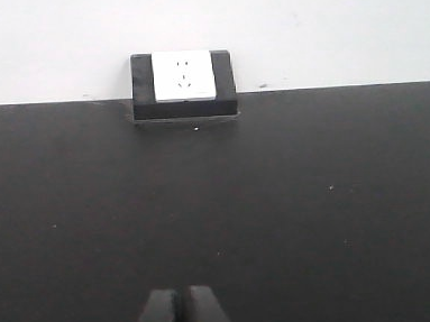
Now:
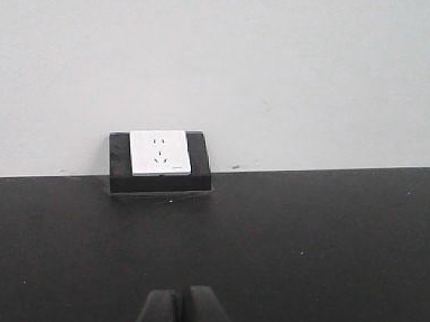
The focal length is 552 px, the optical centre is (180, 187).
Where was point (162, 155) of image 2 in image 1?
[186, 79]
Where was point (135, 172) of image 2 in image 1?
[158, 98]
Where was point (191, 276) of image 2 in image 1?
[217, 216]
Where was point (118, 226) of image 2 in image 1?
[143, 159]
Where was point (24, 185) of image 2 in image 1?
[46, 113]
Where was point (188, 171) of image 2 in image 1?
[212, 95]
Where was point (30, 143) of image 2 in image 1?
[50, 67]
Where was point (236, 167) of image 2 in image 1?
[263, 86]
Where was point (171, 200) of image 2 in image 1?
[196, 127]
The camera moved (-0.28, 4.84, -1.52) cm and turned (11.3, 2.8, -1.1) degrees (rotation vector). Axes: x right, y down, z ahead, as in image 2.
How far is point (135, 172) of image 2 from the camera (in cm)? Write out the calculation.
Same point in image 1: (158, 98)
Lens distortion: small
Without the rotation = (158, 98) rotated by (-11.3, -2.8, 1.1) degrees = (132, 207)
Disparity in y = 207 - 172 = 35 px
Pixels from centre = 207 - 187 = 20 px
Depth = (focal length · move down - pixels from centre · move ahead) / disparity = (552 · 4.84 - 20 · (-1.52)) / 35 = (2671.68 - (-30.4)) / 35 = 2702.08 / 35 = 77.2 cm
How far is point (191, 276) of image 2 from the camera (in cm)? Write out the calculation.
Same point in image 1: (217, 216)
Lens distortion: small
Without the rotation = (217, 216) rotated by (-11.3, -2.8, 1.1) degrees = (189, 328)
Disparity in y = 328 - 276 = 52 px
Pixels from centre = 328 - 187 = 141 px
Depth = (focal length · move down - pixels from centre · move ahead) / disparity = (552 · 4.84 - 141 · (-1.52)) / 52 = (2671.68 - (-214.32)) / 52 = 2886 / 52 = 55.5 cm
